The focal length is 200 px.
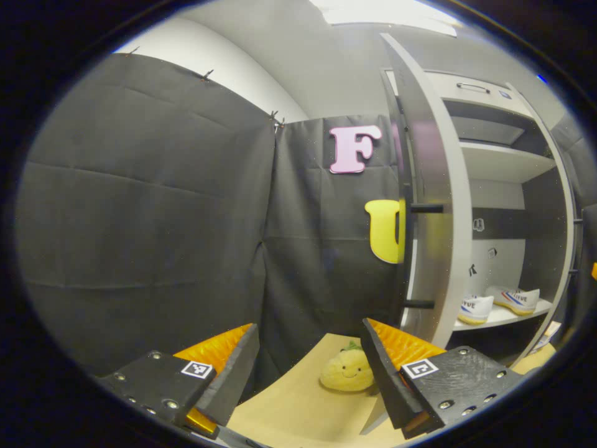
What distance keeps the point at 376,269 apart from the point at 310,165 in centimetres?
73.9

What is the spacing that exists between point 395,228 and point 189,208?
92.2 centimetres

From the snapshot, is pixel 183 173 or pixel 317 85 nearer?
pixel 183 173

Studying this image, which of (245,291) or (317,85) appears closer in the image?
(245,291)

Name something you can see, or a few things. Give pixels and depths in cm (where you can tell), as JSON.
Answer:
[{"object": "yellow plush toy", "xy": [347, 373], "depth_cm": 47.0}, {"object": "wooden floor", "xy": [291, 410]}]

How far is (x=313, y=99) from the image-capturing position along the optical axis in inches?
107.07

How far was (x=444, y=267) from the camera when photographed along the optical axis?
14.2 centimetres

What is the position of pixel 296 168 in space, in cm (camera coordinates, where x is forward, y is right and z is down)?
(111.7, -1.0, -36.8)

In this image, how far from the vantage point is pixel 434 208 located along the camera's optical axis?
0.554 ft

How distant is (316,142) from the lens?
3.625 ft

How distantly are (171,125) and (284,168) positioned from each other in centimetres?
70.0

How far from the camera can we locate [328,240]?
100.5 cm

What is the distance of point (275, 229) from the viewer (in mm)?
1095

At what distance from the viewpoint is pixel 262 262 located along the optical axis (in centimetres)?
107.1

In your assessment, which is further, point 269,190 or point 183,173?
point 269,190

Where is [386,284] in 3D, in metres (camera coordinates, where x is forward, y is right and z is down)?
(0.880, 0.437, 0.343)

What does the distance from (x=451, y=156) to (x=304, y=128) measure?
120.6cm

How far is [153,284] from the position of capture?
568 millimetres
